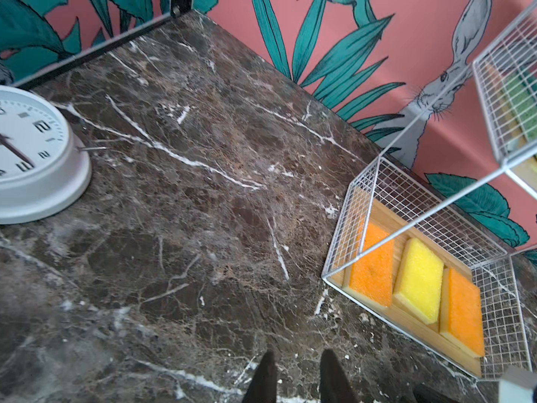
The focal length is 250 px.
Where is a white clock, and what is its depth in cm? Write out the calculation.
Position in the image: (15, 167)
Edges: (16, 88), (16, 222)
Apparent span = 222 - 88 = 134 px
Actual span ≈ 11.7 cm
Depth = focal length * actual span / apparent span = 250 * 11.7 / 134 = 21.8 cm
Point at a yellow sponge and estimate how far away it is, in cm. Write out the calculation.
Position in the image: (417, 289)
Edges: (415, 315), (422, 242)
Apparent span = sqrt((422 - 415)^2 + (315 - 242)^2) = 73 px
Actual span ≈ 12.1 cm
Depth = focal length * actual span / apparent span = 250 * 12.1 / 73 = 41.4 cm
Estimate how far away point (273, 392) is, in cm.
7.8
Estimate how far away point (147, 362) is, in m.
0.23
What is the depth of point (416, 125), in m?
0.57
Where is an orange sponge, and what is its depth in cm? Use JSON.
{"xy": [367, 278], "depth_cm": 35.4}
